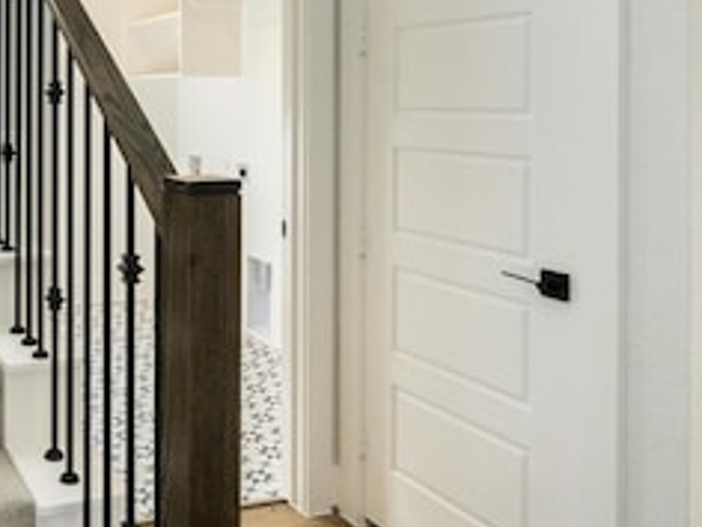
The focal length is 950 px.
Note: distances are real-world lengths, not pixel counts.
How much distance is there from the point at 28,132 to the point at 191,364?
1133 mm

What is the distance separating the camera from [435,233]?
2.69 meters

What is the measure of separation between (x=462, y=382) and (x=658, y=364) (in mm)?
651

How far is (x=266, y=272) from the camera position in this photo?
18.1ft

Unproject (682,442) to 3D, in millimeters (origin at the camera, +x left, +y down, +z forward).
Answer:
(-630, 332, 2065)

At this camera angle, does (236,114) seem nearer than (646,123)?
No

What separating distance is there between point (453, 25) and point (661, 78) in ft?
2.24

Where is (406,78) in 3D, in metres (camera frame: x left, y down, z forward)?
(-0.15, -0.53, 2.73)

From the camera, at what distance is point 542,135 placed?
2.30m

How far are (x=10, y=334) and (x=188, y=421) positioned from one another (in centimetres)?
101

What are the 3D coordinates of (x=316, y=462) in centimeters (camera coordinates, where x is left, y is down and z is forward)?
(13, 61, 311)

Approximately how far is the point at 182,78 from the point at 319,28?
3.04 metres

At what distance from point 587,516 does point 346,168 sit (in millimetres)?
1198

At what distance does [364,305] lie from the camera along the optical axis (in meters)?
3.01

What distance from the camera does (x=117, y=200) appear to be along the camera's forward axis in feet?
13.1

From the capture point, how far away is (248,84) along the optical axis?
5.12 metres

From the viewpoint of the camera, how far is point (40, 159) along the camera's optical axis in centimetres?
201

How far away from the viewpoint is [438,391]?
2739 millimetres

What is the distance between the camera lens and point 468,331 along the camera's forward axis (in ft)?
8.57
